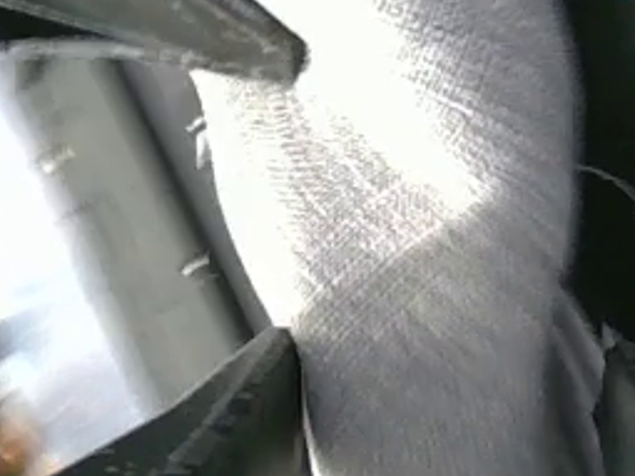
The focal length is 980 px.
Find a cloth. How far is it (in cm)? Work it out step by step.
Pixel: (397, 188)
Edge pixels: (268, 307), (570, 234)
Size in the image = sqrt((570 - 268)^2 + (307 - 234)^2) = 311 px
Real size: about 4.6 cm
Distance from the camera = focal length * real size / size in the image = 980 * 4.6 / 311 = 14.5 cm
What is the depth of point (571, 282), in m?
0.163
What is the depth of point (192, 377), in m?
0.340
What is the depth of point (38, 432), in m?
0.668
